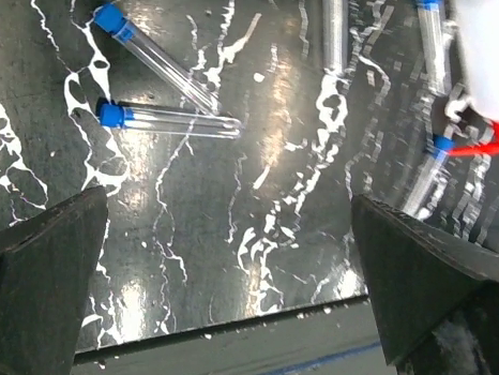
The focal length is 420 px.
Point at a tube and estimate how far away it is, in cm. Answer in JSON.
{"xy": [109, 18], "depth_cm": 21.0}
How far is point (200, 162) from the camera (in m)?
0.271
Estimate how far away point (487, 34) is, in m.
0.281
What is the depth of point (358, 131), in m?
0.315
